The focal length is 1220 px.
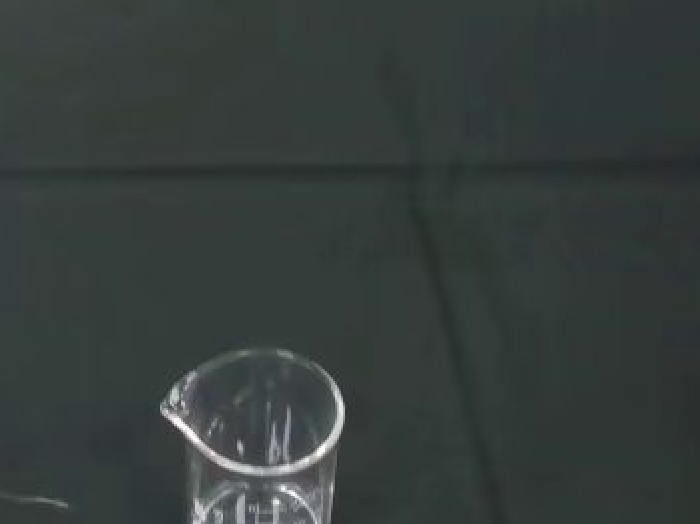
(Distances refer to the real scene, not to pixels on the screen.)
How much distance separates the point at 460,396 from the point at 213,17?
1.333ft

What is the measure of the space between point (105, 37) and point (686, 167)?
0.42 metres

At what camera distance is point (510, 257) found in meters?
0.73

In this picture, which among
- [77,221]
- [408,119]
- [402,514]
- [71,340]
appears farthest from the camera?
[408,119]

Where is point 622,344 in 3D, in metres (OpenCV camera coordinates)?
(0.149, 0.045, 0.685)

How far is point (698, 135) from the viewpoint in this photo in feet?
2.76

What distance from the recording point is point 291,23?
91.8 centimetres

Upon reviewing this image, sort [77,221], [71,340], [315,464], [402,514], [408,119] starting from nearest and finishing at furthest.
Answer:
[315,464] < [402,514] < [71,340] < [77,221] < [408,119]

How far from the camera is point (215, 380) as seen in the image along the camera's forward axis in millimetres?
526

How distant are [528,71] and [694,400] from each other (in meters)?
0.32

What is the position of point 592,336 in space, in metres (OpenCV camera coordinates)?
(0.134, 0.041, 0.689)

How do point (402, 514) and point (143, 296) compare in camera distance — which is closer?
point (402, 514)

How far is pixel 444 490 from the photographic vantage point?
0.60 m

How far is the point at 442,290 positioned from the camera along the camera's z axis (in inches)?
27.88

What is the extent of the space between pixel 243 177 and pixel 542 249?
19.1cm

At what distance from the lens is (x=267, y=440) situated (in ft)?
1.80

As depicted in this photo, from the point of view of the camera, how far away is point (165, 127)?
0.81 meters

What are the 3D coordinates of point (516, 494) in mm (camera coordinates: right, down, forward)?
(80, 113, 601)

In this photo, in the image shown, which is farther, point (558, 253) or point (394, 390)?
point (558, 253)

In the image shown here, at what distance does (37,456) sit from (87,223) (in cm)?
17.8

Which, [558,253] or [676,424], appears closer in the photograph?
[676,424]

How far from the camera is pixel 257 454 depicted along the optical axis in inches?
21.77

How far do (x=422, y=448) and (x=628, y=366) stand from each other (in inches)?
5.20
